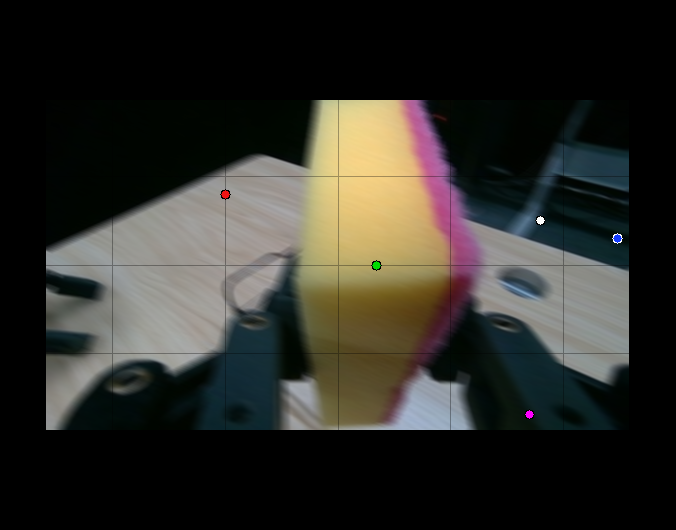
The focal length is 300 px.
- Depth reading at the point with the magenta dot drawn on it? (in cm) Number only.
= 4.8
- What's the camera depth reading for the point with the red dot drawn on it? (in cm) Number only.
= 52.3
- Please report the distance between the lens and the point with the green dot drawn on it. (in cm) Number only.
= 4.3
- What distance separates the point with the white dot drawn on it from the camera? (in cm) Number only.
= 151.3
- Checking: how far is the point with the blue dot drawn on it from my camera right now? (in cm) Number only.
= 138.6
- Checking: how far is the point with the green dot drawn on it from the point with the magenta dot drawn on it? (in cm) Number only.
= 3.5
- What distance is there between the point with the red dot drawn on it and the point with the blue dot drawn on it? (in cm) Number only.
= 173.4
